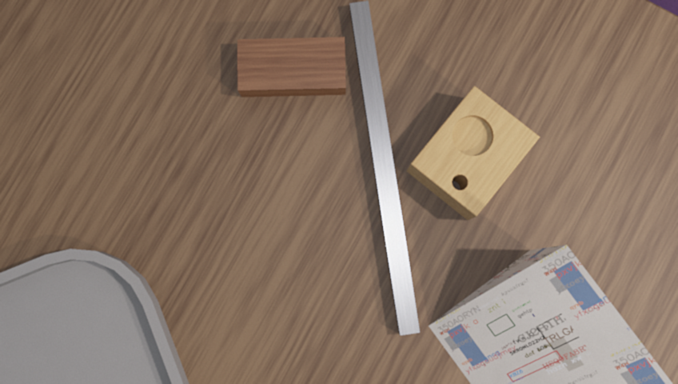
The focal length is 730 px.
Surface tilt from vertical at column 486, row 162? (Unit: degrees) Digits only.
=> 90
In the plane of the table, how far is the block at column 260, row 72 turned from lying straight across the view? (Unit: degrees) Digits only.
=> 1
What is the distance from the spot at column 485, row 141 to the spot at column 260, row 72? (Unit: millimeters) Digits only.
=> 153
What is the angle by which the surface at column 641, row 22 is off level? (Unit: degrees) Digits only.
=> 0
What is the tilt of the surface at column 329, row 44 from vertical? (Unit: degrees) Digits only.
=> 90
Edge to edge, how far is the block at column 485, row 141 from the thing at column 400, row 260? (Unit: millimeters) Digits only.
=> 9
